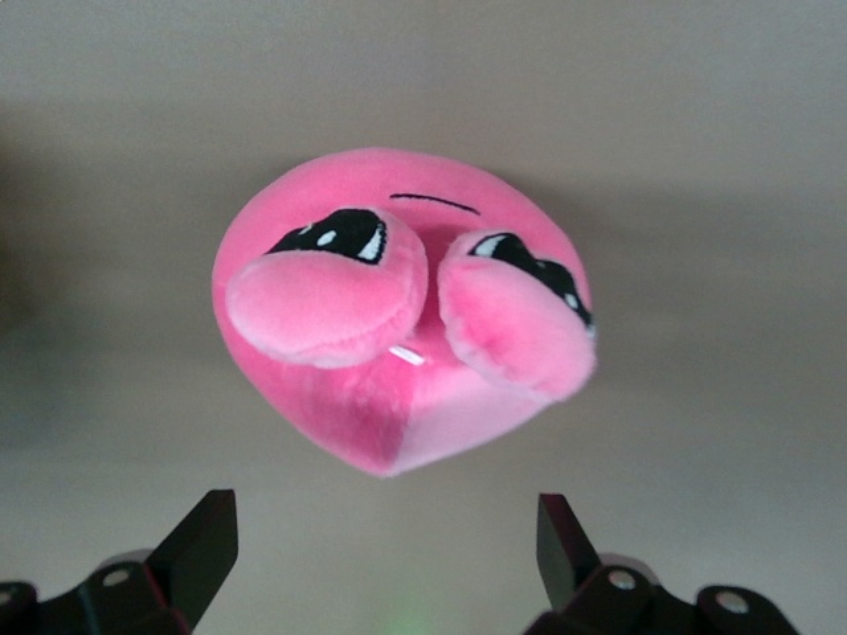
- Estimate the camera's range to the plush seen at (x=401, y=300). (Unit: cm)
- about 14.8 cm
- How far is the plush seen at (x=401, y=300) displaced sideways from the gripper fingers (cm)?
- right by 0.3 cm
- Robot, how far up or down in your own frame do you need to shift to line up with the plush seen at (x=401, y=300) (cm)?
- up by 6.6 cm
